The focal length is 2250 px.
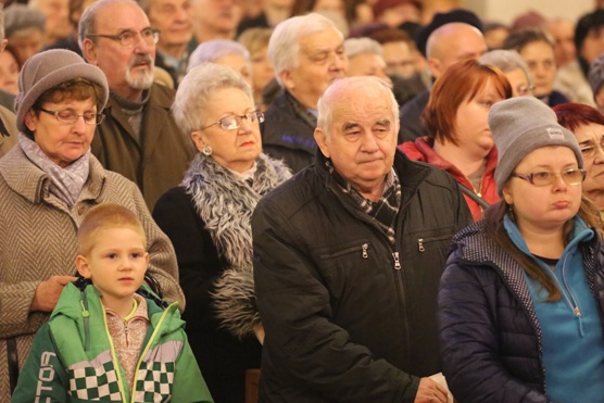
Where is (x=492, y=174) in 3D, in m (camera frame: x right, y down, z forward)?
(0.73, -0.10, 8.62)

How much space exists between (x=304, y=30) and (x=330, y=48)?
6.2 inches

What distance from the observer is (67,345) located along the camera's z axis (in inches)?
268

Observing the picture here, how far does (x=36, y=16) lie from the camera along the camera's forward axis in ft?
43.3

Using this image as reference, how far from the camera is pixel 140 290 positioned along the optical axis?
23.9ft

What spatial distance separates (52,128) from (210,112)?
1.23m

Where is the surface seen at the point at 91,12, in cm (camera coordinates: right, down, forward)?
(-91, -82, 976)

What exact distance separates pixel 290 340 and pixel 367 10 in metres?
11.7

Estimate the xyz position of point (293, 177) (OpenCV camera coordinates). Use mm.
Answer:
(-27, -79, 7436)

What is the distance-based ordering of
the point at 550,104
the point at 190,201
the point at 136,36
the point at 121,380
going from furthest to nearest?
the point at 550,104
the point at 136,36
the point at 190,201
the point at 121,380

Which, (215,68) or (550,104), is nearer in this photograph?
(215,68)

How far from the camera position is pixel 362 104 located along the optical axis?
7382 millimetres

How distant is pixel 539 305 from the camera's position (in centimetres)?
640

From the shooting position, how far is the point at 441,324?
650cm

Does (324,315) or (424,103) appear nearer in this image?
(324,315)

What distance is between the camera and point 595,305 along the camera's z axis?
644 cm

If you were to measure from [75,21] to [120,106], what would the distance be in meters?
4.40

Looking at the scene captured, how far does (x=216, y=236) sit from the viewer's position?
26.5 ft

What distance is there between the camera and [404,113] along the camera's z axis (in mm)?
10946

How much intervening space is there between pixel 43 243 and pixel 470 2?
457 inches

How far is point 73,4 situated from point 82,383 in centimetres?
747

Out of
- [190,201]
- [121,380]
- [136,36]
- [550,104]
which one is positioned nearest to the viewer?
[121,380]
